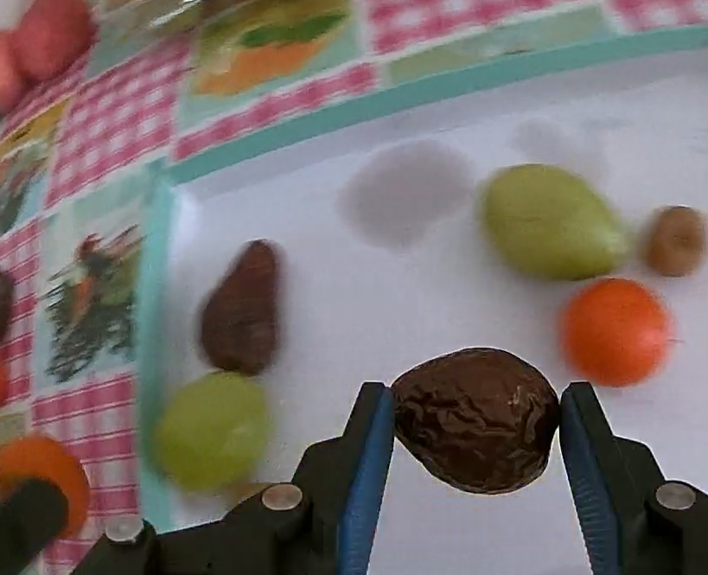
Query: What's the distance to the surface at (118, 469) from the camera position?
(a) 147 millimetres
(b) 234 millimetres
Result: b
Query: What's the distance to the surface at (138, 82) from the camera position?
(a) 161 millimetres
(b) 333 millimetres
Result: b
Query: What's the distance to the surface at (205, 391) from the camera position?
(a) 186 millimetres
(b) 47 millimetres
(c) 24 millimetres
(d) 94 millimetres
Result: a
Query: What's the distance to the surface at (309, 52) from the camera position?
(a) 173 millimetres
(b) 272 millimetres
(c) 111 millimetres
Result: b
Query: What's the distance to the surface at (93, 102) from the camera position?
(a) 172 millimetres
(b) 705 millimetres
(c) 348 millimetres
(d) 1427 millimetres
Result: c
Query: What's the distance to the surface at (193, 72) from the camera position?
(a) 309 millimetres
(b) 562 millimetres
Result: a
